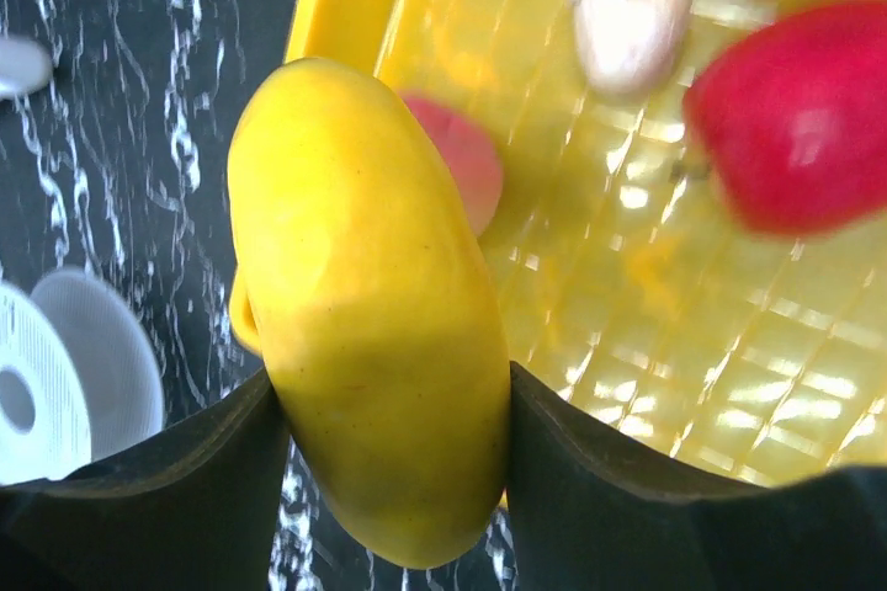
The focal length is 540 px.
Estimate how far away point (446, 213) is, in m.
0.11
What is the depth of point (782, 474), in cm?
24.6
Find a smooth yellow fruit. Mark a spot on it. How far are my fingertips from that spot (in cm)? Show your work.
Where the fingertips would meet: pixel (395, 369), depth: about 14.9 cm
Smooth yellow fruit: pixel (372, 271), depth: about 9.8 cm
Forward = object depth - fingertip depth = 9.8 - 14.9 = -5.1 cm
Right of the fingertips: about -0.4 cm
Down from the fingertips: about -2.4 cm
Total distance = sqrt(forward^2 + right^2 + down^2) = sqrt((-5.1)^2 + (-0.4)^2 + (-2.4)^2) = 5.7 cm
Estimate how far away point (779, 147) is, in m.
0.17
